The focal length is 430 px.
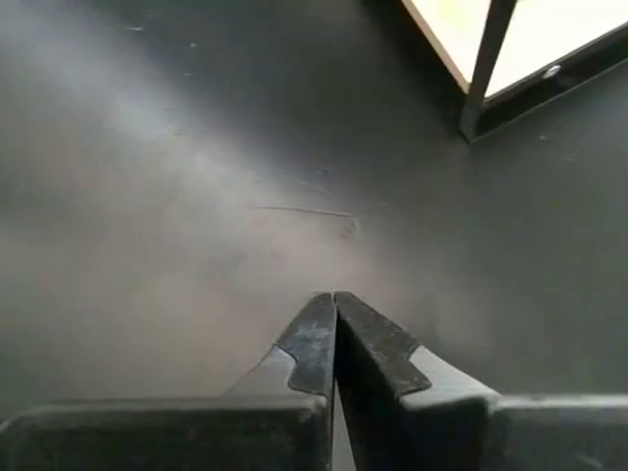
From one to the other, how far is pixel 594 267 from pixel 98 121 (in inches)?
12.83

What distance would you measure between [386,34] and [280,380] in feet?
0.840

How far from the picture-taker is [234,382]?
248 mm

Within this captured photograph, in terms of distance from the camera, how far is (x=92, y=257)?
284 mm

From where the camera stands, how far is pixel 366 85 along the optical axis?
26.3cm

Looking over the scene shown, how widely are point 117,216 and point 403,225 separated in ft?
0.623

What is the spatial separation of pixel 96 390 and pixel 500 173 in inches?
10.92

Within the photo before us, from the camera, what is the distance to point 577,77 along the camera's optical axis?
234 millimetres

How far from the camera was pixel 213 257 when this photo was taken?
0.264 meters

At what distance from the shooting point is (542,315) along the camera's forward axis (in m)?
0.220

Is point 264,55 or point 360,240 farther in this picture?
point 264,55

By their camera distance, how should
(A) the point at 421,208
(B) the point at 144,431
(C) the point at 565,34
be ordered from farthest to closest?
(A) the point at 421,208 > (C) the point at 565,34 > (B) the point at 144,431

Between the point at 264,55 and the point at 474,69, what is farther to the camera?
the point at 264,55

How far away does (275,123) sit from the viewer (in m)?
0.272

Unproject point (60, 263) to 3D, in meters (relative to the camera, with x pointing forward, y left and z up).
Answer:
(0.289, 0.177, -0.020)

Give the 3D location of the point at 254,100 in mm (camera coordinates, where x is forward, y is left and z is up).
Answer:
(279, 39, 89)

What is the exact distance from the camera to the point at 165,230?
0.904 feet

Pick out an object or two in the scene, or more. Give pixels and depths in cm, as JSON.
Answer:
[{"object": "frame bar", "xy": [486, 79], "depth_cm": 20.4}]
